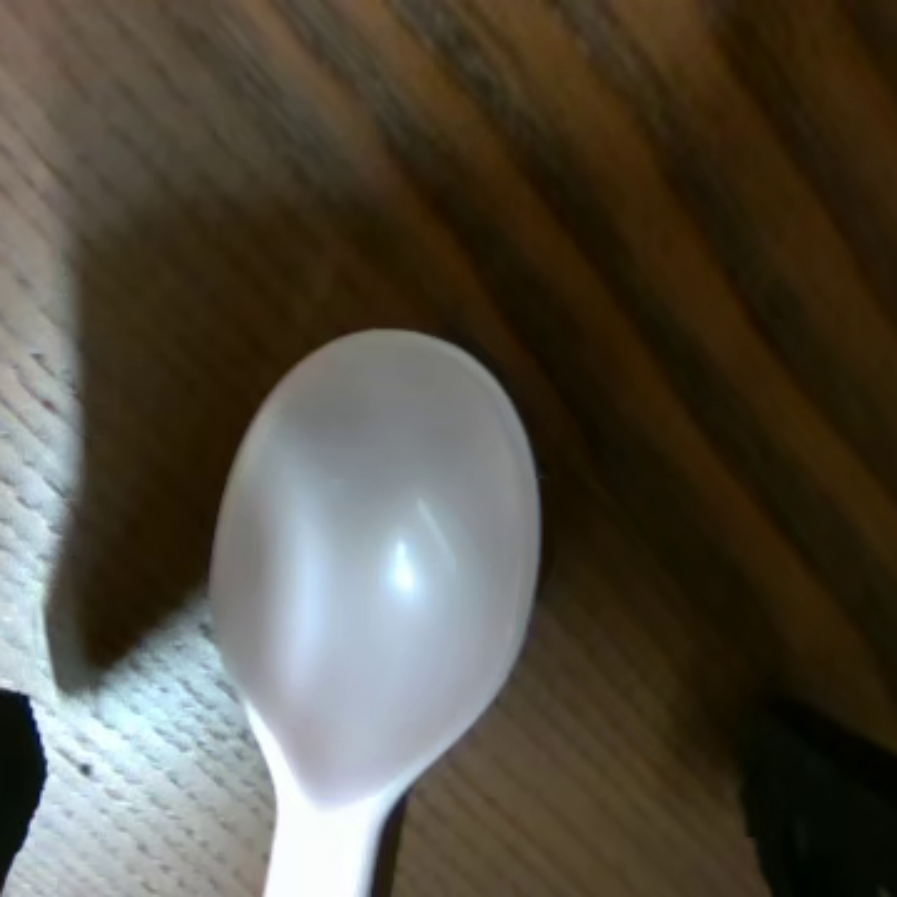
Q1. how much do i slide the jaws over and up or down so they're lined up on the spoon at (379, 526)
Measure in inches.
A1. 0.0 inches right, then 1.3 inches up

